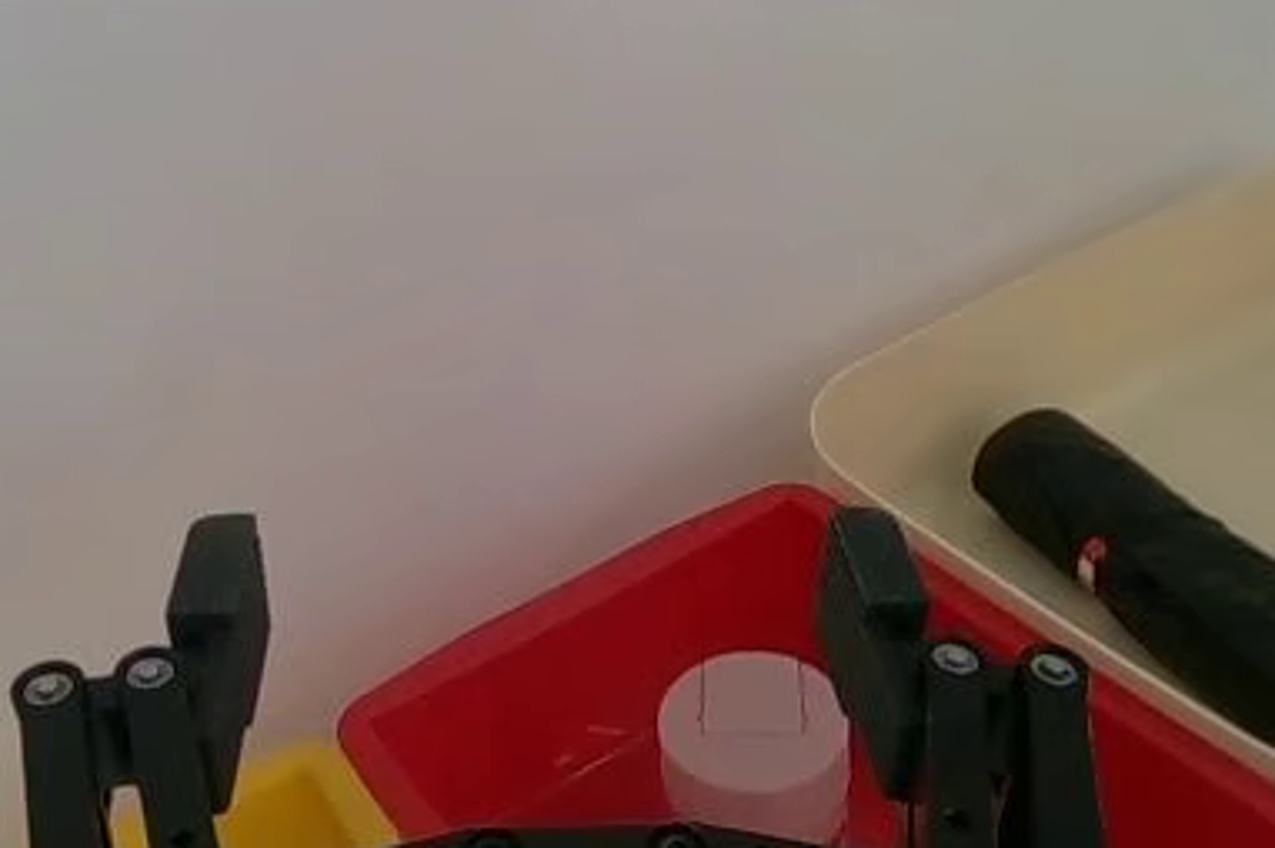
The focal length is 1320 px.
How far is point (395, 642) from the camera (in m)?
0.474
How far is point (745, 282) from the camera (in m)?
0.489
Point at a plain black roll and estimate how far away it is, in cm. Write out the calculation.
Pixel: (1263, 646)
Opposite edges: (1146, 646), (1226, 528)
Apparent size = √((1226 - 1146)² + (646 - 528)²) = 143 px
Physical size ≈ 4.8 cm
Distance from the camera = focal length × physical size / apparent size = 1320 × 4.8 / 143 = 44.3 cm
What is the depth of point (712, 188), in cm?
46.2
